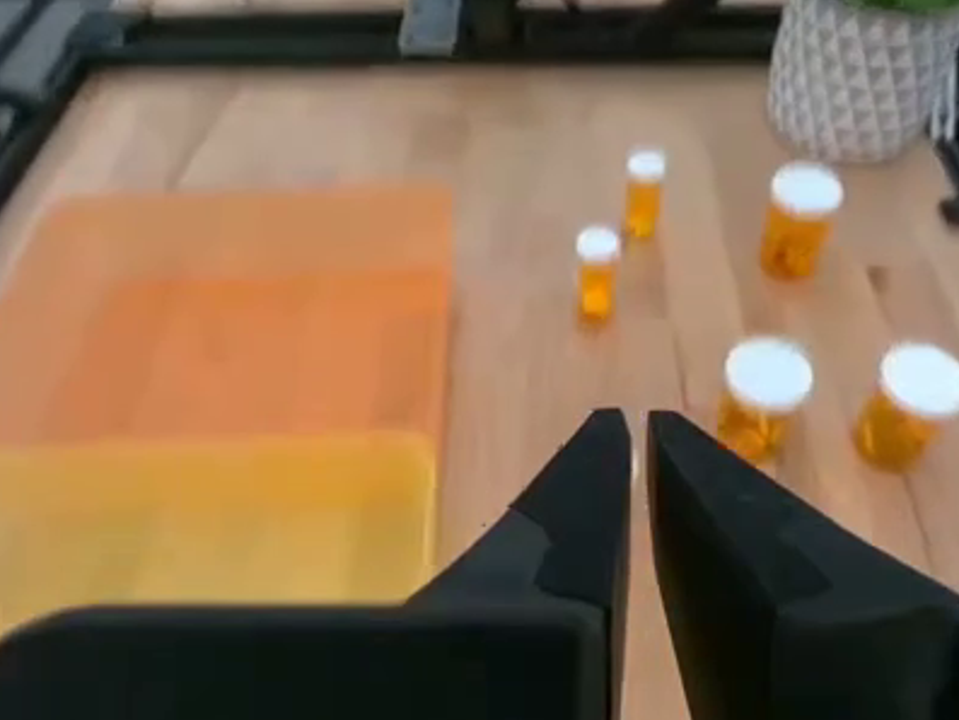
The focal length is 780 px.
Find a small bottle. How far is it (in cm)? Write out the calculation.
Position in the image: (808, 187)
Edges: (792, 280), (811, 163)
Apparent size = √((811 - 792)² + (280 - 163)²) = 119 px
Real size ≈ 7.8 cm
Depth = focal length × real size / apparent size = 780 × 7.8 / 119 = 51.1 cm
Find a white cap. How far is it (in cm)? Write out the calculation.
Position in the image: (769, 378)
Edges: (725, 374), (812, 374)
Apparent size = 812 - 725 = 87 px
Real size ≈ 4.5 cm
Depth = focal length × real size / apparent size = 780 × 4.5 / 87 = 40.3 cm
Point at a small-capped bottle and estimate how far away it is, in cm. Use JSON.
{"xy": [646, 163], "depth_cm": 51.9}
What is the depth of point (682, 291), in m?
0.525
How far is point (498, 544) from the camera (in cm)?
6.8
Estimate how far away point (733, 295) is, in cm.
52.2
